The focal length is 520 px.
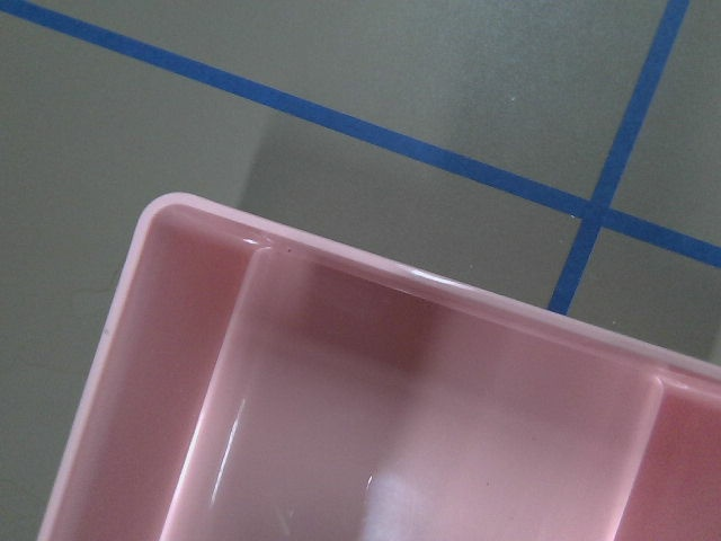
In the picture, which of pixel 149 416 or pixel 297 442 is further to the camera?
pixel 297 442

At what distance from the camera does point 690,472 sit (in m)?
0.224

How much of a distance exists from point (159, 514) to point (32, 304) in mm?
138

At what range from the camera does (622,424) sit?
0.851ft

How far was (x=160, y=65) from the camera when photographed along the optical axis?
29.0cm

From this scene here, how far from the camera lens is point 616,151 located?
10.43 inches

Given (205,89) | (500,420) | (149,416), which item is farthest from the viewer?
(205,89)

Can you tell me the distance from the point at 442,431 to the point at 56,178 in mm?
255

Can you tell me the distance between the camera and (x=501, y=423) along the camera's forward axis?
0.870ft

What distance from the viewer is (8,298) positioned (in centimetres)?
29.8

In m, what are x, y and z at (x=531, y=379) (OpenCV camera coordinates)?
(0.086, 0.056, 0.264)

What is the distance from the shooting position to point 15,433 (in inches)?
11.68

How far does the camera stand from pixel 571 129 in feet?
0.877

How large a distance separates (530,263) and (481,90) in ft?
0.306

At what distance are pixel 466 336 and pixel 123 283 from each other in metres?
0.164

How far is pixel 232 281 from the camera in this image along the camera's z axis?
26.8cm

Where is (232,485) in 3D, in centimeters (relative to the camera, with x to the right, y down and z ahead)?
(-6.9, 11.6, 27.8)

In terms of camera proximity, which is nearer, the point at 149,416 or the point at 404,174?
the point at 149,416

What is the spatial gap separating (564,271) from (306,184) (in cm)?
14.2

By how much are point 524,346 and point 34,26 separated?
0.327m

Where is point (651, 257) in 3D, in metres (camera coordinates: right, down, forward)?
(0.146, -0.006, 0.263)

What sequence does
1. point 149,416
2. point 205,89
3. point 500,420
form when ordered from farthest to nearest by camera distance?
point 205,89 → point 500,420 → point 149,416
